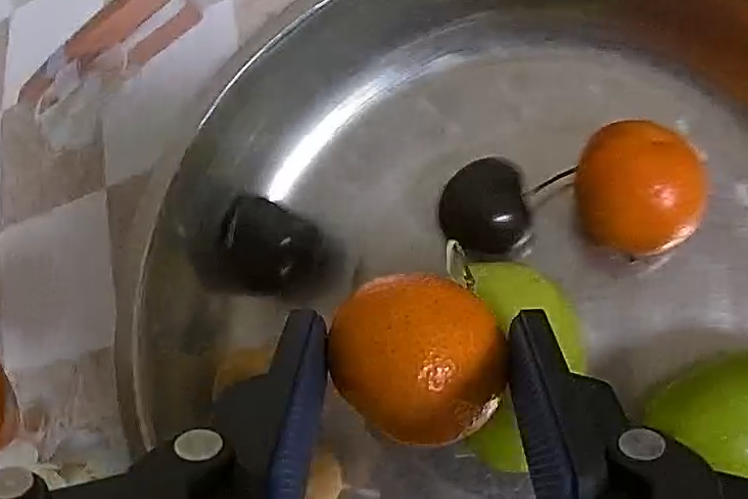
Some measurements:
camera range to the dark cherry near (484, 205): 171 mm.
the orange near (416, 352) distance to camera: 109 mm.
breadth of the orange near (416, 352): 35 mm.
